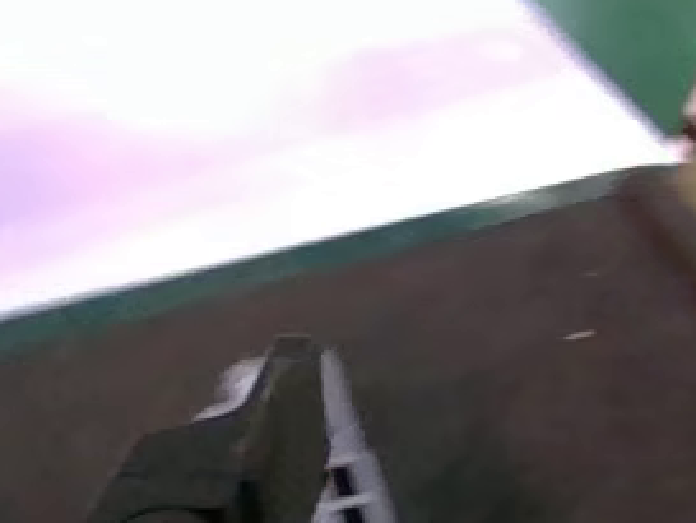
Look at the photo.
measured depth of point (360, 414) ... 12.8 in
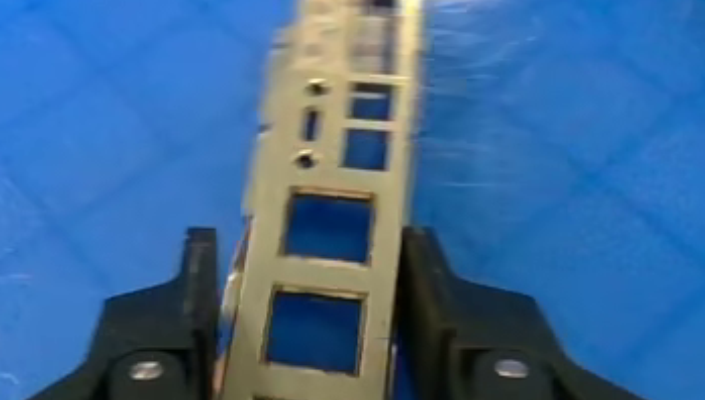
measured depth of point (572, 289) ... 7.3 in
